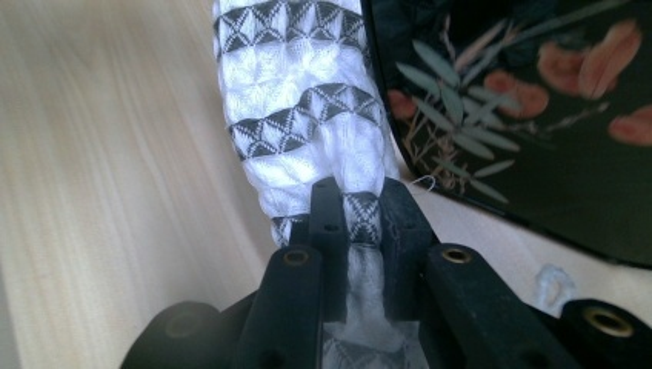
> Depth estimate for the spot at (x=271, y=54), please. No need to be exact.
About 10 centimetres from the camera.
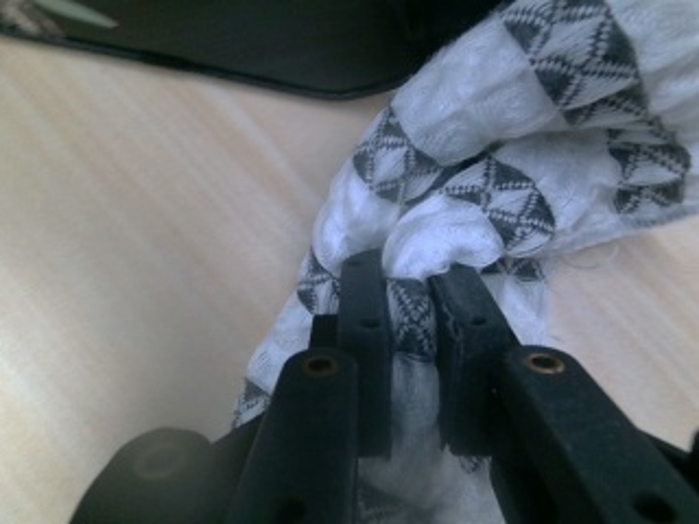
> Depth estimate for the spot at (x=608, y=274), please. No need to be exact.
About 13 centimetres from the camera.
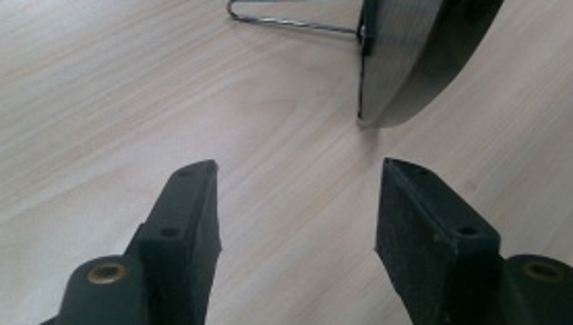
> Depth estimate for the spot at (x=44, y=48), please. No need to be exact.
About 20 centimetres from the camera.
